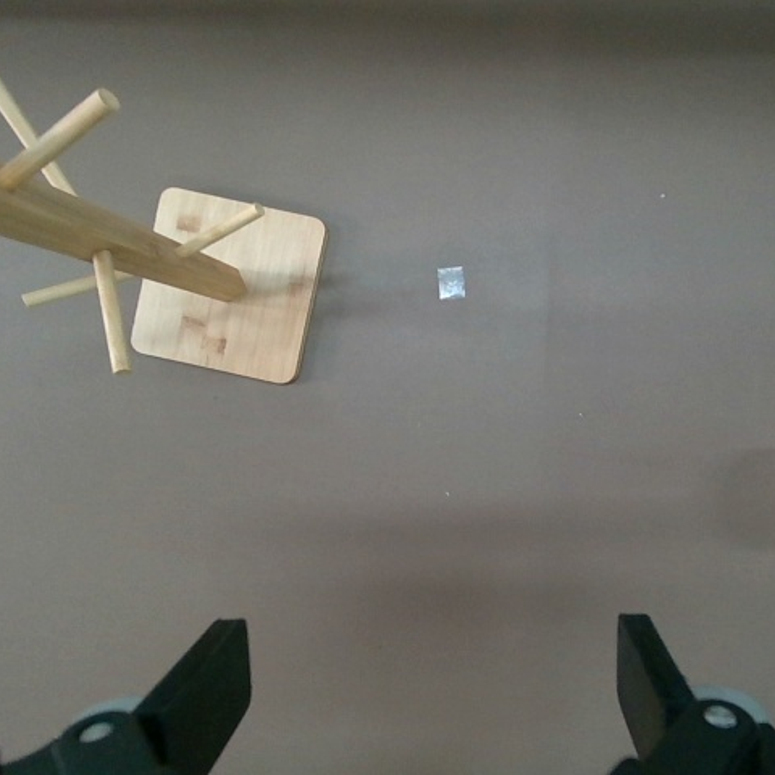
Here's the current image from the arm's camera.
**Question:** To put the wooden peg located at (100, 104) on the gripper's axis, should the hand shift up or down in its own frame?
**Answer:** It's up.

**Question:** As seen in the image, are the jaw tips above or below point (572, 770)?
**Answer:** The jaw tips appear above point (572, 770) in the image.

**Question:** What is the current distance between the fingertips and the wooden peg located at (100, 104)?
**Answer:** Looks like 256 mm.

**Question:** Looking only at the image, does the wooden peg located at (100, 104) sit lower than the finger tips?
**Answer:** No.

